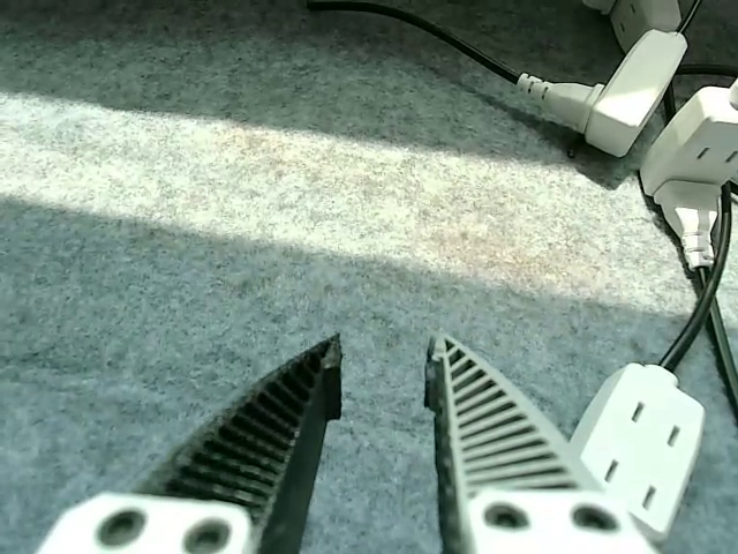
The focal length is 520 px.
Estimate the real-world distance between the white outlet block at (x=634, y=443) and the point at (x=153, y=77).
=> 255 millimetres.
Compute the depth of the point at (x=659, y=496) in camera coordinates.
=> 149 millimetres.
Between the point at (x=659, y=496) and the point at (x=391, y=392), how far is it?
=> 84 millimetres.
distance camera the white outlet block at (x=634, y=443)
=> 156 millimetres.
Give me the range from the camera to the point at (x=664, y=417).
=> 161 millimetres.
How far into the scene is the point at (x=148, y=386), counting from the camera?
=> 175 millimetres.
